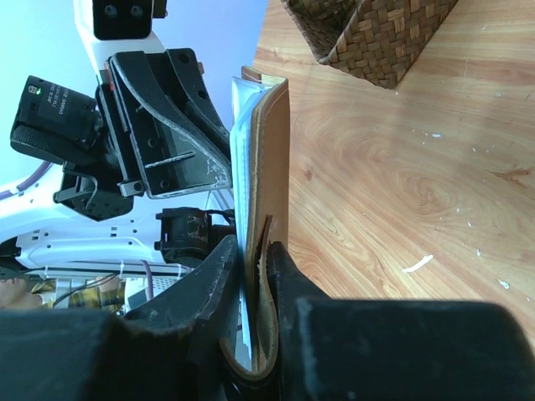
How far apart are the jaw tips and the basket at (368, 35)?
approx. 23.0 cm
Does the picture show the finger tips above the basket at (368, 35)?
no
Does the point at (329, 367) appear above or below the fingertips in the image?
below
